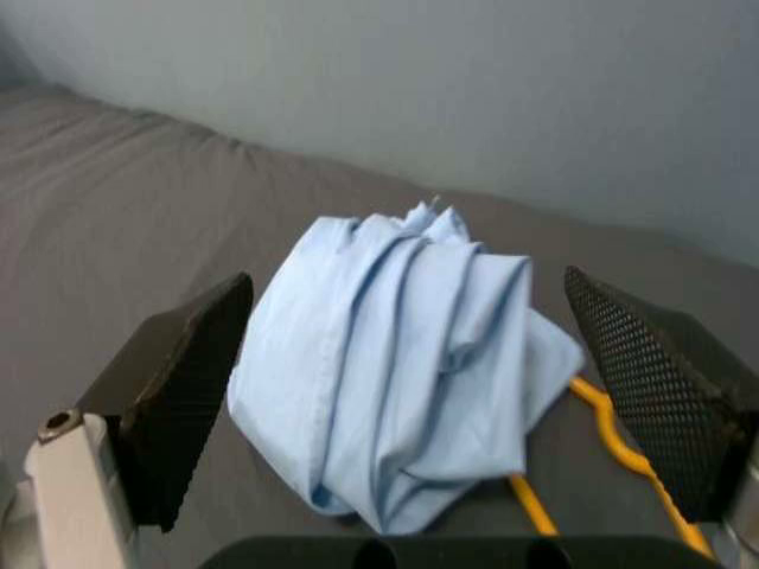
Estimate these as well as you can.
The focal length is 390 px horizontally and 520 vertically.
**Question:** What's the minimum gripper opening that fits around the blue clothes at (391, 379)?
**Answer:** 9.9 inches.

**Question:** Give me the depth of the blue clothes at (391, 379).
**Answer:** 10.6 inches.

